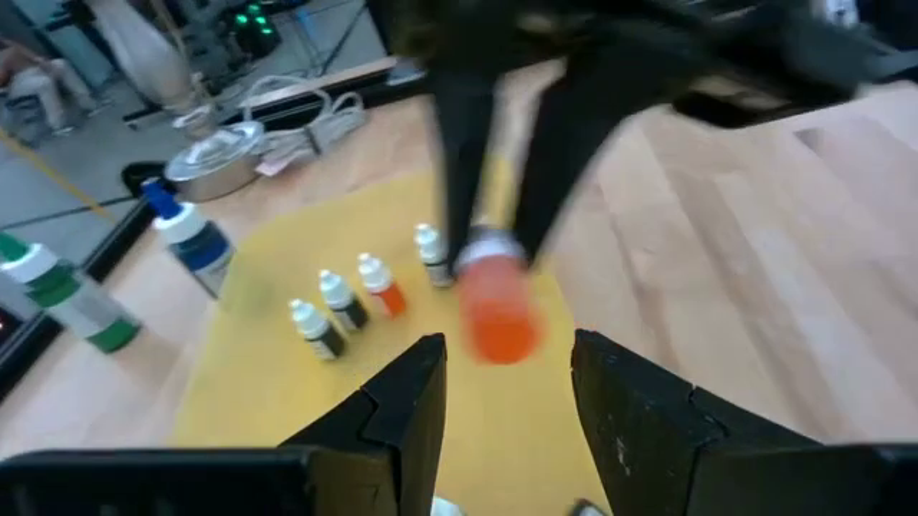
Find the true width of the blue food-coloring bottle near 202,248. I need it in meters.
0.029
Estimate the distance from the camera to the blue food-coloring bottle near 202,248. I need it in meters.
0.308
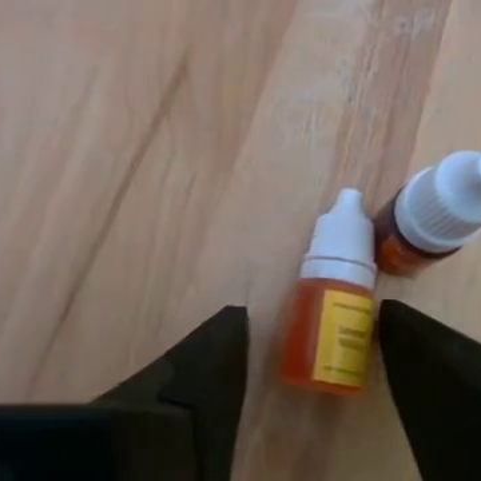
Find the true width of the cap near 338,259. I need it in meters.
0.014
Estimate the distance from the camera to the small orange-labelled food coloring bottle near 329,318. I need it in meters.
0.094
